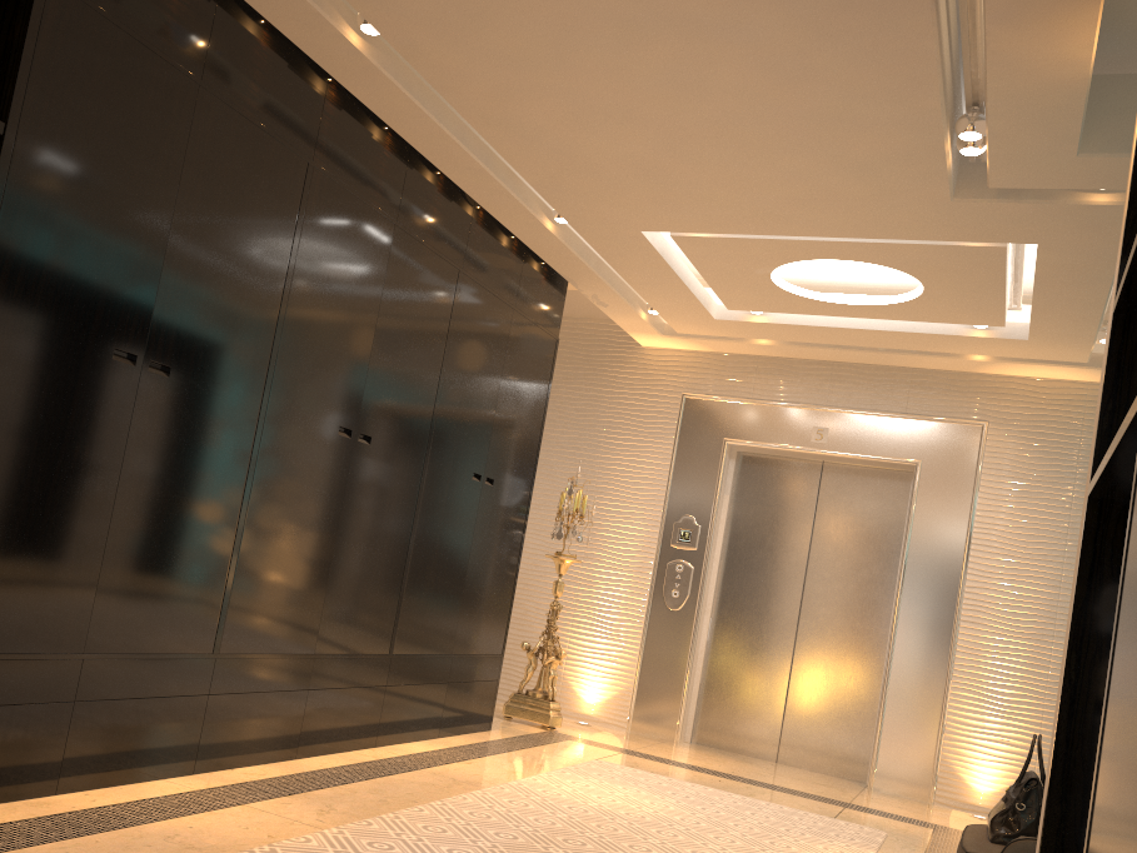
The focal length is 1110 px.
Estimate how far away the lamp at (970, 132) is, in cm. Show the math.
Endpoints: (974, 106), (976, 157)
Actual size ≈ 17.6 cm
Size in pixels = √((976 - 974)² + (157 - 106)²) = 51 px
Distance = focal length × actual size / size in pixels = 1110 × 17.6 / 51 = 383.1 cm
